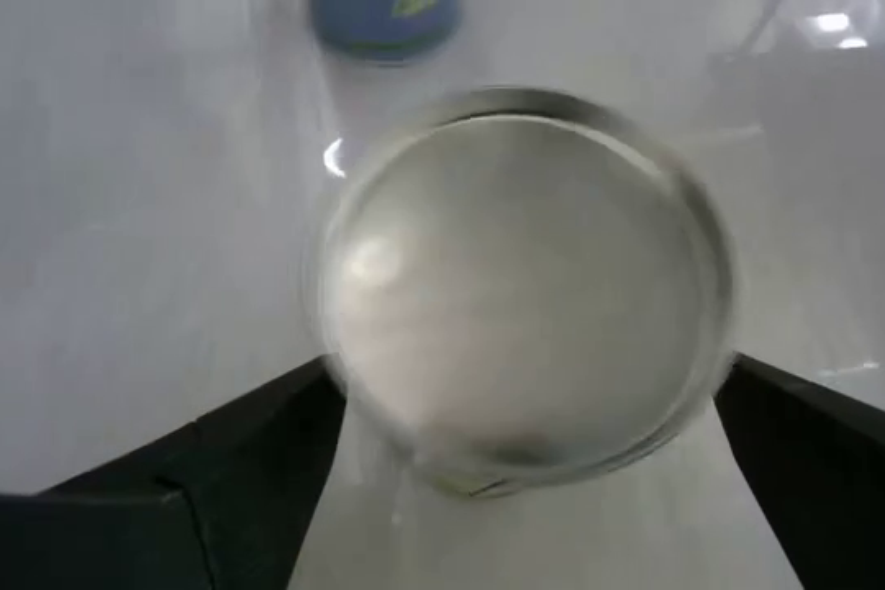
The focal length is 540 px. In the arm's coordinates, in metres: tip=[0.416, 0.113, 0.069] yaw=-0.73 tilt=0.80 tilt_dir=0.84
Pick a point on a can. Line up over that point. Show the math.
Can: at (377, 30)
Going straight down, the gripper lands at: (528, 443)
Offset right in the image: about -0.056 m
Offset up in the image: about 0.148 m
Image right, in the arm's axes = (cos(yaw), sin(yaw)) = (cos(-0.73), sin(-0.73)) = (0.745, -0.667)
Image up, in the arm's axes = (-sin(yaw), cos(yaw)) = (0.667, 0.745)
Move = offset right * image right + offset up * image up = -0.056 * (0.745, -0.667) + 0.148 * (0.667, 0.745) = (0.057, 0.148) m
New position = tip + move = (0.416, 0.113) + (0.057, 0.148) = (0.473, 0.261) m
Length of the move = sqrt(0.057^2 + 0.148^2) = 0.159 m
Lined up before moving (within 0.02 m)? 0.159 >= 0.02, so no
